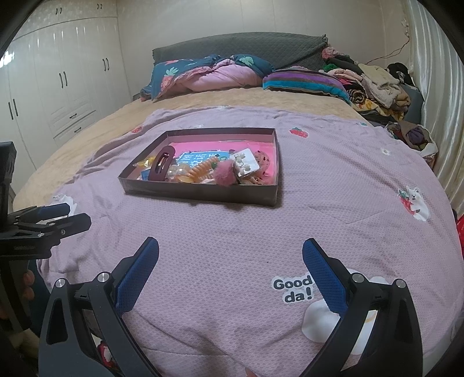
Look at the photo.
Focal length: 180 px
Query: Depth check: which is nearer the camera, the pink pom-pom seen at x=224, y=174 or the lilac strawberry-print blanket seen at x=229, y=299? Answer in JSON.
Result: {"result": "lilac strawberry-print blanket"}
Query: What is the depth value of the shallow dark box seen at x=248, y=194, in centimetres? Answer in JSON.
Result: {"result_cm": 26.2}
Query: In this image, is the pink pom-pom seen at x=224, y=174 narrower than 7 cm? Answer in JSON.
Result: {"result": true}
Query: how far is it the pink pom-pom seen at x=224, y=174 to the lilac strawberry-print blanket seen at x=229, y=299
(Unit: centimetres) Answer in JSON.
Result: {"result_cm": 15.8}
